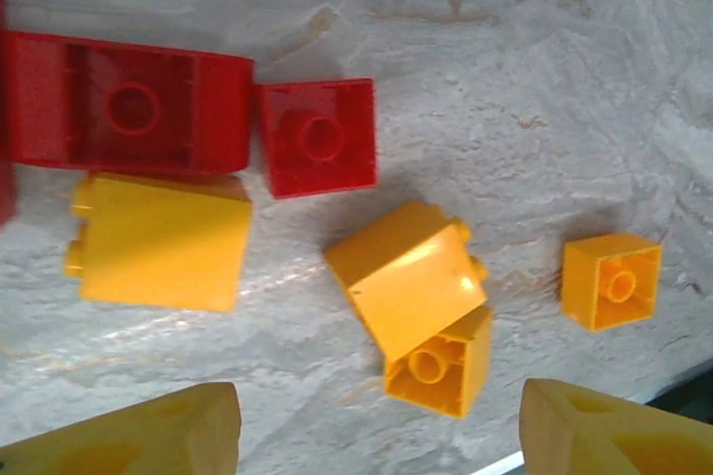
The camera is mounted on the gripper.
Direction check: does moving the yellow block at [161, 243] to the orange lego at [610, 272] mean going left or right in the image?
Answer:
right
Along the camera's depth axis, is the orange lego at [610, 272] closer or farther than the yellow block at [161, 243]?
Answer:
farther
